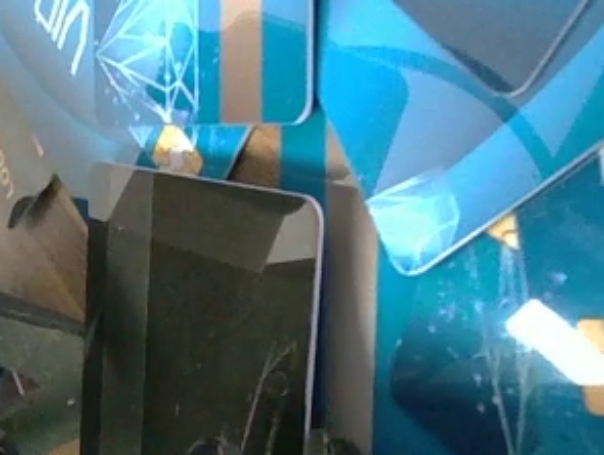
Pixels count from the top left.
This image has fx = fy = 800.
In camera coordinates, pixel x=584, y=228 has a depth of seven centimetres.
From pixel x=82, y=25 to pixel x=361, y=261 it is seven centimetres.
Going straight from pixel x=418, y=402 to pixel x=584, y=228 covers three centimetres.
From the viewpoint of this photo, pixel x=82, y=25 is thirteen centimetres away.
Comparing how far pixel x=138, y=238 and pixel x=361, y=261 are from the camera, the nearer is pixel x=361, y=261.
The estimated depth of pixel x=527, y=132 from the camera is seven centimetres.
The straight-line distance between pixel x=527, y=132 and pixel x=138, y=238 is six centimetres.
Measured from the camera, pixel x=516, y=103 is seven centimetres away.
